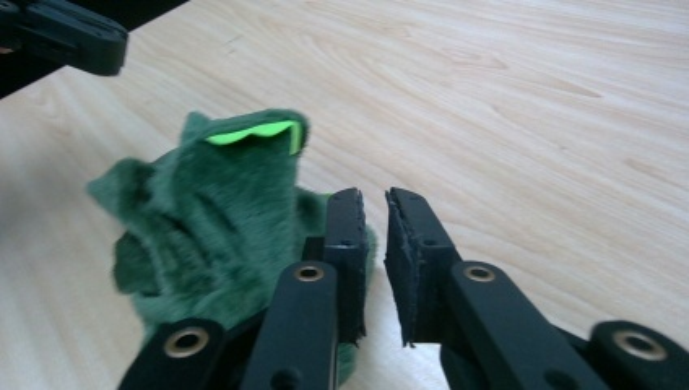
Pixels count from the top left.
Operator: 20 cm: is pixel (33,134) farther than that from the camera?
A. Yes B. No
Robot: A
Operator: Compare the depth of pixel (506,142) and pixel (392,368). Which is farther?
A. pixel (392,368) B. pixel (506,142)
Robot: B
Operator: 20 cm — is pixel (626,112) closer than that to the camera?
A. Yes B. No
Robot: B
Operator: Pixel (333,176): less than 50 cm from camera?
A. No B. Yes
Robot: B
